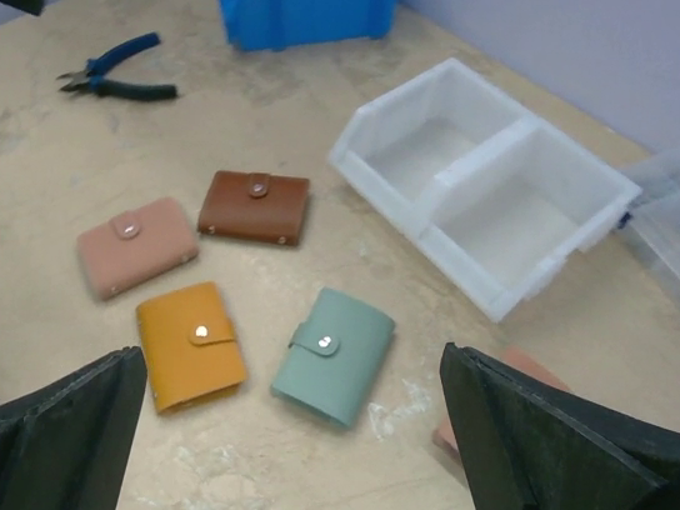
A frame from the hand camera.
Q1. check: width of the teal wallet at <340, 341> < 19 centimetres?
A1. yes

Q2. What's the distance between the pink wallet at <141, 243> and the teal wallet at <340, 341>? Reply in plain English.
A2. Between the pink wallet at <141, 243> and the teal wallet at <340, 341>, the distance is 22.0 centimetres.

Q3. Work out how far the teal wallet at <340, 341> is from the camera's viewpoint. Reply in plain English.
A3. Along the camera's viewing axis, the teal wallet at <340, 341> is 47.0 centimetres out.

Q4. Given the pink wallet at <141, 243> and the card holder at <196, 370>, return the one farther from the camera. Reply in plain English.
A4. Of the pink wallet at <141, 243> and the card holder at <196, 370>, the more remote from the camera is the pink wallet.

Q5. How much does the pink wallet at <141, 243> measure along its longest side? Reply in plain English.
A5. Lengthwise, the pink wallet at <141, 243> comes in at around 10.9 centimetres.

